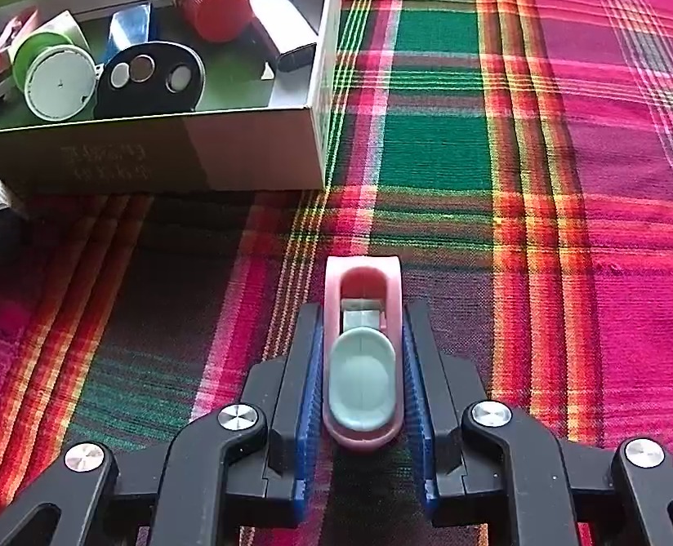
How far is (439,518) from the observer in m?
0.07

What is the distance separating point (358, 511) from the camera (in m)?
0.11

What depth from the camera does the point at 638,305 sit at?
0.13 meters

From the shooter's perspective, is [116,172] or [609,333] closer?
[609,333]

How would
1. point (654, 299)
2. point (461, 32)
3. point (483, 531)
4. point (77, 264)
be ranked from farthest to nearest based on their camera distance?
point (461, 32)
point (77, 264)
point (654, 299)
point (483, 531)

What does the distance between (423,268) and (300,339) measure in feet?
0.17

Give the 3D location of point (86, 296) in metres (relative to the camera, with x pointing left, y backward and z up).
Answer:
(0.081, -0.149, -0.010)

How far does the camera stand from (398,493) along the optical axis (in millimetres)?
112

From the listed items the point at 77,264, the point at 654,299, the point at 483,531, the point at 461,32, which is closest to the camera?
the point at 483,531

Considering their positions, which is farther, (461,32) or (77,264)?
(461,32)

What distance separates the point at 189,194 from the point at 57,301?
0.06m

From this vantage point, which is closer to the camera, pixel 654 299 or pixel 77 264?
pixel 654 299

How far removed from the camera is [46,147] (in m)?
0.15

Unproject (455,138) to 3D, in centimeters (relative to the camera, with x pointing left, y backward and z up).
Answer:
(-4.1, -16.7, 4.6)

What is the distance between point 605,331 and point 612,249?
2.8 cm

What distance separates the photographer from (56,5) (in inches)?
9.38

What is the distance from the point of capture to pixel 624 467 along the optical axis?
0.07m

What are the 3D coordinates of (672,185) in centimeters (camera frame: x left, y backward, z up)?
(-11.8, -14.6, 2.6)

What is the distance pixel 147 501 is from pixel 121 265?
0.10 meters

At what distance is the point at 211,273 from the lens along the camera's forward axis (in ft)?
0.49

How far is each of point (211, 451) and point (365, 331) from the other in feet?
0.15

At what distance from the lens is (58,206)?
16.9 cm
